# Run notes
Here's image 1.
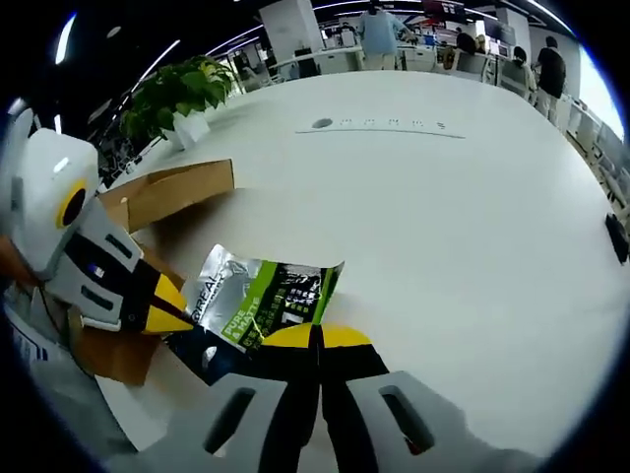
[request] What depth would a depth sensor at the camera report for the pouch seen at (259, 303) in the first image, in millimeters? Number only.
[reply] 153
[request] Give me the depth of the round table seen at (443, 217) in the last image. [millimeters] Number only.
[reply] 169
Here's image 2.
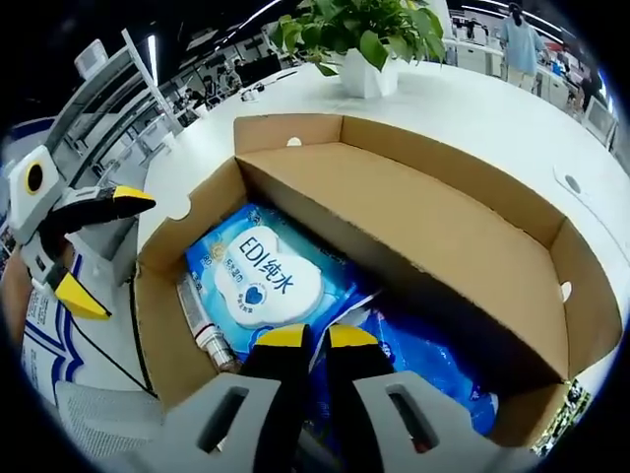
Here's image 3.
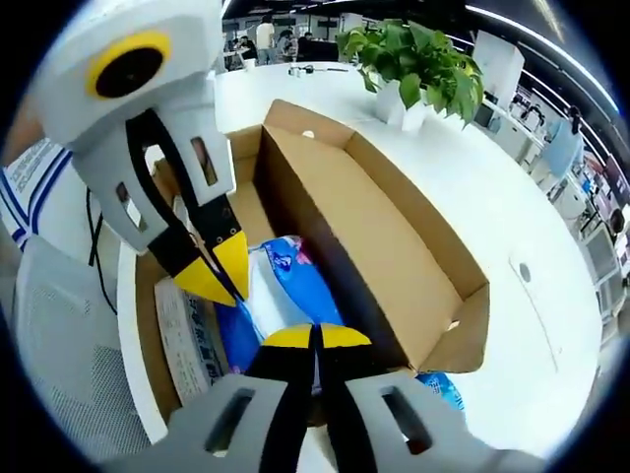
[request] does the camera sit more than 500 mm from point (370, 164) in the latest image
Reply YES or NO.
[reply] NO
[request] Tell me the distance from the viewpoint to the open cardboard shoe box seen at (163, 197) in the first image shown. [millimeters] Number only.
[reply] 157
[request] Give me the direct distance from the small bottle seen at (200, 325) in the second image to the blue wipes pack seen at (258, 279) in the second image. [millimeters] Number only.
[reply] 77
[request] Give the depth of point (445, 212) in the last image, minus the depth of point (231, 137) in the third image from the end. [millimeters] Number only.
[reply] -149
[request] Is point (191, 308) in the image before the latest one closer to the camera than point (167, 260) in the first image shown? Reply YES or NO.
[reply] YES
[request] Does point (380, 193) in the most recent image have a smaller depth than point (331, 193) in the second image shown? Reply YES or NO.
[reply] NO
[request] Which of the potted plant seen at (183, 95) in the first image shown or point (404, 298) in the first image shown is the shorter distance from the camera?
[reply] point (404, 298) in the first image shown
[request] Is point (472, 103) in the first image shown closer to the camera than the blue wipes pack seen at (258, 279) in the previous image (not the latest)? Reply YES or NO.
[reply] NO
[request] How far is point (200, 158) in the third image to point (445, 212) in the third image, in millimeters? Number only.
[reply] 330
